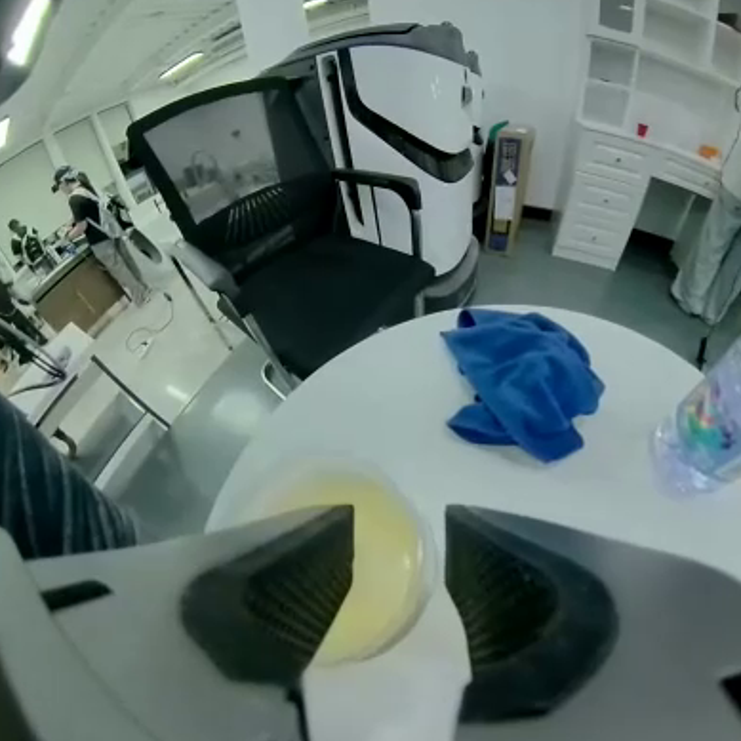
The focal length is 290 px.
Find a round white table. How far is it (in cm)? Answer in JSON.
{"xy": [387, 397], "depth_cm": 23.6}
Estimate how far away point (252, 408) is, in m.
1.099
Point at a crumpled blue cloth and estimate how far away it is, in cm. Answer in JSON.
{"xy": [524, 381], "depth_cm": 18.8}
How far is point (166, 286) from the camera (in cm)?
222.1
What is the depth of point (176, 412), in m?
1.183
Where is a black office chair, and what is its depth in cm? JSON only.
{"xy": [332, 225], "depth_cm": 91.8}
